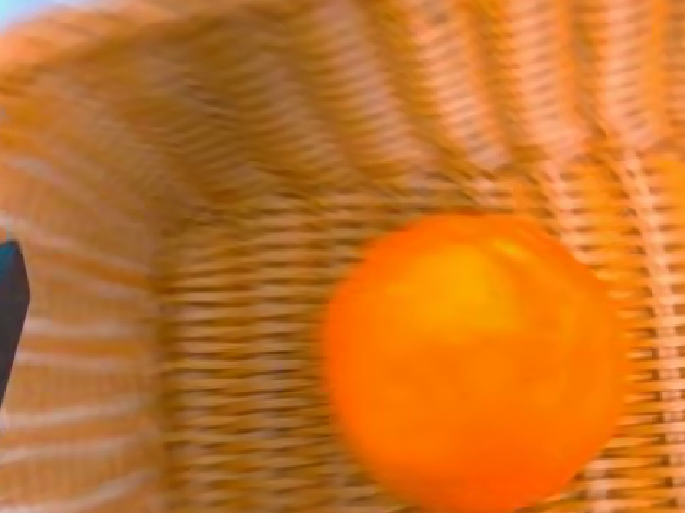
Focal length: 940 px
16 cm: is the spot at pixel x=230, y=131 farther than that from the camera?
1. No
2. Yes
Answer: 2
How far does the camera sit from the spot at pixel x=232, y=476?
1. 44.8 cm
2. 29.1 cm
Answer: 2
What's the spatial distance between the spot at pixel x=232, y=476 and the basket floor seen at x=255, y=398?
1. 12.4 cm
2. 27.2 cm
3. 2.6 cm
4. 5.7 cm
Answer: 3
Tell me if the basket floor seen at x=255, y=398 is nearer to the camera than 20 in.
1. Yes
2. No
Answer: 1
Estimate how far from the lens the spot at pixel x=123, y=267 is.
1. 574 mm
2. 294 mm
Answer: 2
